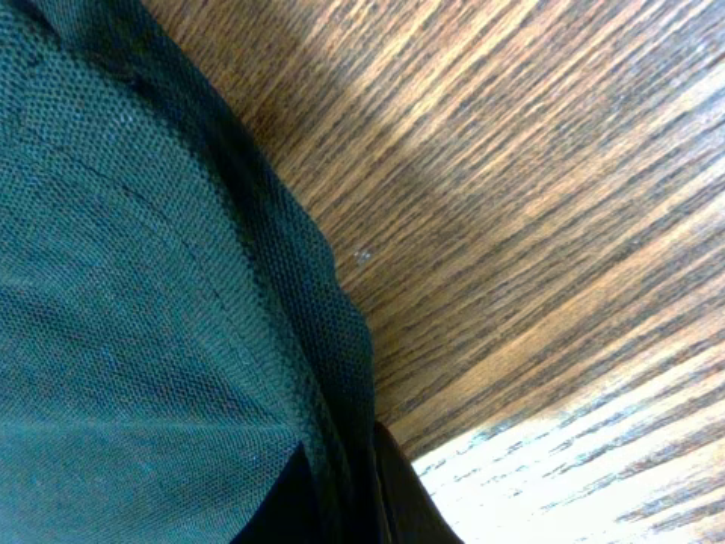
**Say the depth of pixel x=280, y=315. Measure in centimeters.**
8.1 cm.

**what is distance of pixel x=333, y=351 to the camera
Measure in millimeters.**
85 mm.

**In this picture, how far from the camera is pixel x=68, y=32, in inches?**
2.9 in.

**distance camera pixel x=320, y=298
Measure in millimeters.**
82 mm.

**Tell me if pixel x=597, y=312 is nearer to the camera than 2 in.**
No.

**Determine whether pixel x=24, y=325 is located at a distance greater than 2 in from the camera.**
Yes.

